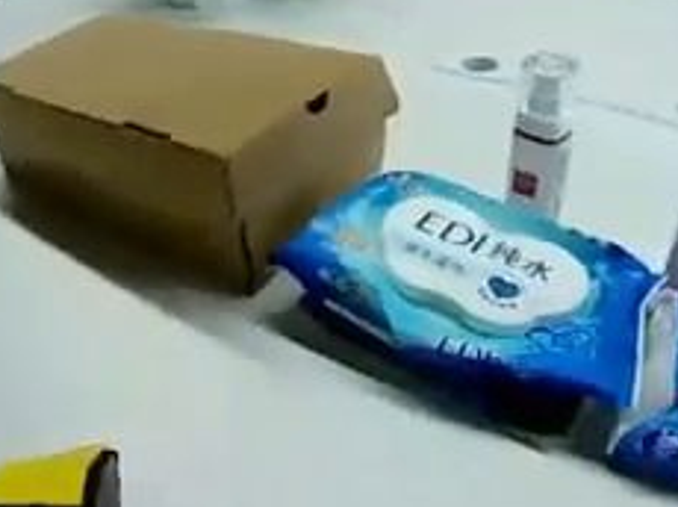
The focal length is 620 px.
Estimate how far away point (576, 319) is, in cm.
28.0
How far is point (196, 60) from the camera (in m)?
0.39
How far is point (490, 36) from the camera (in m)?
0.72
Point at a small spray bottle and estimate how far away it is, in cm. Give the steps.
Location: (543, 134)
Endpoints: (534, 209), (551, 53)
Apparent span = sqrt((551 - 534)**2 + (209 - 53)**2) = 157 px
Actual span ~ 8.8 cm
Depth = focal length * actual span / apparent span = 620 * 8.8 / 157 = 34.8 cm
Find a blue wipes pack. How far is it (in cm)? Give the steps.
Location: (473, 284)
Endpoints: (307, 228), (637, 347)
Apparent span = sqrt((637 - 307)**2 + (347 - 228)**2) = 351 px
Actual span ~ 17.3 cm
Depth = focal length * actual span / apparent span = 620 * 17.3 / 351 = 30.6 cm
